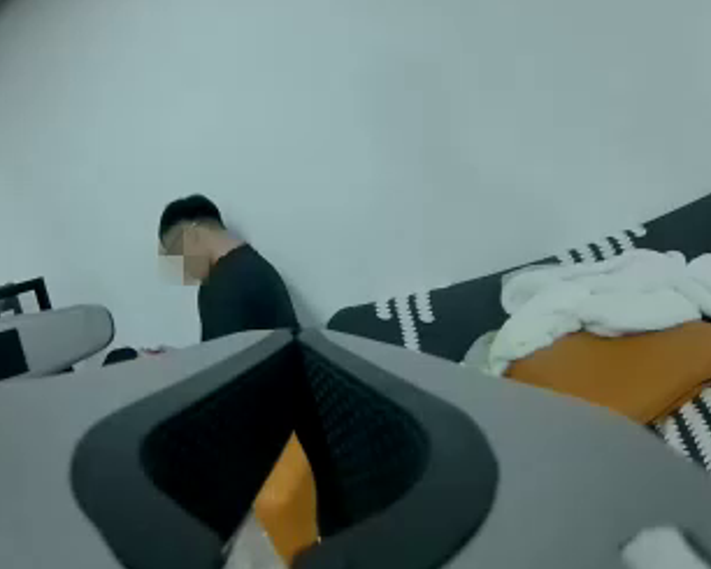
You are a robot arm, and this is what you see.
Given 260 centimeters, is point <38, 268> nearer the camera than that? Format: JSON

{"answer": true}

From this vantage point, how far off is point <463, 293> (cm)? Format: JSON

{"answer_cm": 109.8}

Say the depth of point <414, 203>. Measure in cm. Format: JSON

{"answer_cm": 106.6}

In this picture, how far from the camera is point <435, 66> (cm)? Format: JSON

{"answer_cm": 90.7}

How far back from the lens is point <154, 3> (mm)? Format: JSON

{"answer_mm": 935}

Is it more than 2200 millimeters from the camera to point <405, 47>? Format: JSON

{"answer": false}

